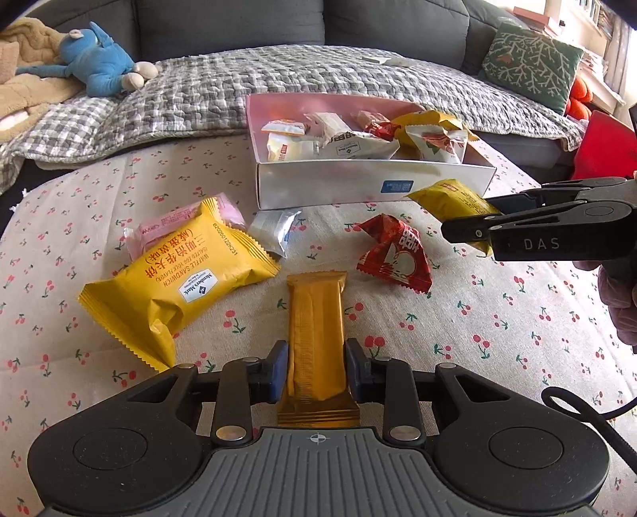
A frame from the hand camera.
So how far away from us is the red pouch at (398,253) in this picture in m? -> approx. 0.190 m
From this vantage point, how far off is the cherry-print cloth at (518,318) in m? -> approx. 0.191 m
The silver sachet at (273,231) nearer to the lens than the big yellow waffle pack at (175,286)? Write 1 for yes and 0 for no. -> 0
Judging from the image, how far is the gold bar at (317,330) from the red pouch at (398,253) in m? -> approx. 0.078 m
Is the box at (358,183) set back farther from the camera than the gold bar at (317,330)? Write 1 for yes and 0 for no. -> 1
In this picture, how far from the camera is pixel (121,171) in m? -> approx. 0.296 m
